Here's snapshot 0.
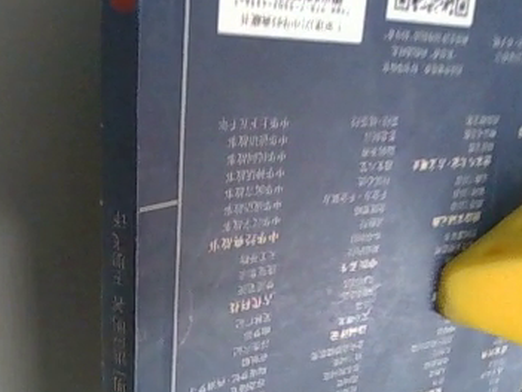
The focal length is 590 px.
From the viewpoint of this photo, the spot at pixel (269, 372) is 4.8 inches away.
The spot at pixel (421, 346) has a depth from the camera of 5.9 inches.
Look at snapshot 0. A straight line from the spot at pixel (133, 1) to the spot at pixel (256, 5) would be 0.8 inches long.
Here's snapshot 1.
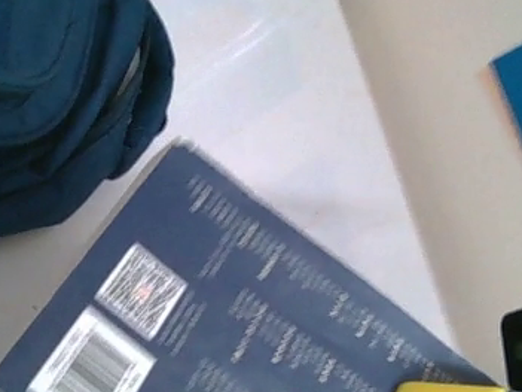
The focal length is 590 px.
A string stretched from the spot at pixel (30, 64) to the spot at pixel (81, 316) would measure 5.4 inches.
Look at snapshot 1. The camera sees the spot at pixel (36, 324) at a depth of 6.8 inches.
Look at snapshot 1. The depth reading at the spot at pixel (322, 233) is 22.0 inches.
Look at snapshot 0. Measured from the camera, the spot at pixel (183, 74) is 3.6 inches away.
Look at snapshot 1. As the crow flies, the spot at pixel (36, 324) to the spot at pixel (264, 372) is 3.2 inches.
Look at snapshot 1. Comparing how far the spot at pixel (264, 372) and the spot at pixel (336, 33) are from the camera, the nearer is the spot at pixel (264, 372).
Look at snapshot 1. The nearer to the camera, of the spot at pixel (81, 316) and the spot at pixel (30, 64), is the spot at pixel (81, 316).
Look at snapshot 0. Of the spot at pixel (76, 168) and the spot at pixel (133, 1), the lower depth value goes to the spot at pixel (133, 1).
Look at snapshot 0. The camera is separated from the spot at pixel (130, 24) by 3.4 inches.
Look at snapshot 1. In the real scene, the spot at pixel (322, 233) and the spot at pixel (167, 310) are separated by 14.6 inches, point to point.
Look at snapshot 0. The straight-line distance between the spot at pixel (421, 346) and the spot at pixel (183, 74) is 3.8 inches.
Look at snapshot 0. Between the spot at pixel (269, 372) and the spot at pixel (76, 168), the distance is 3.5 inches.
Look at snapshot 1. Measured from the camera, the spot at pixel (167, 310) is 7.8 inches away.
